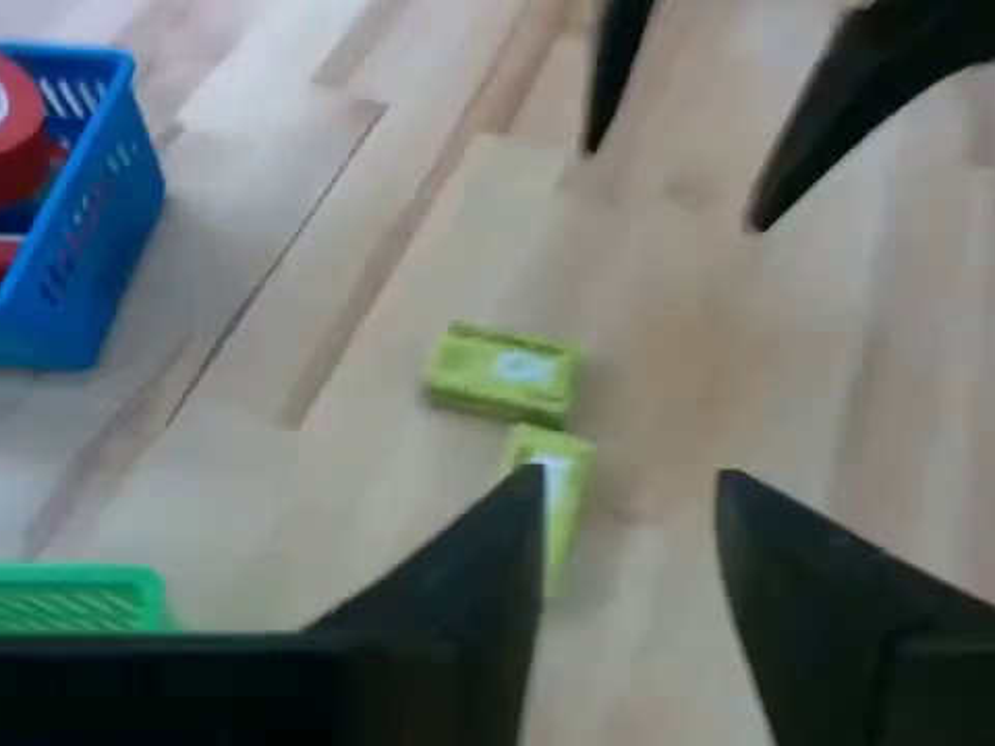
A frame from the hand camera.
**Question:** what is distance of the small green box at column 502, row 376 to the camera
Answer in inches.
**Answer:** approx. 8.7 inches

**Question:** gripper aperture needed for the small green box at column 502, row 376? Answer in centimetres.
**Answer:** approx. 2.9 centimetres

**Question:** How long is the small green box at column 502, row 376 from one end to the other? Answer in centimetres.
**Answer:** approx. 4.8 centimetres

